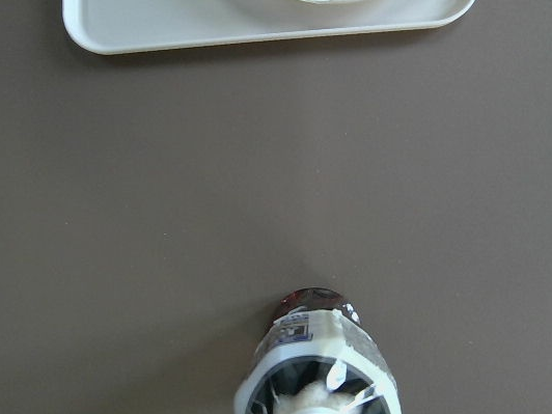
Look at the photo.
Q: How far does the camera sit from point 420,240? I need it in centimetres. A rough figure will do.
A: about 34 cm
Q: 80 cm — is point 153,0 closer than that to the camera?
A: yes
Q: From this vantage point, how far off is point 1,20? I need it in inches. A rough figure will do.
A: about 15 in
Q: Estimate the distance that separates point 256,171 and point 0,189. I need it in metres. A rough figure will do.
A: about 0.20 m
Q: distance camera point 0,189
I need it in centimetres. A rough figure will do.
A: about 36 cm
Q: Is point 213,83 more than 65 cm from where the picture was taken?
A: no
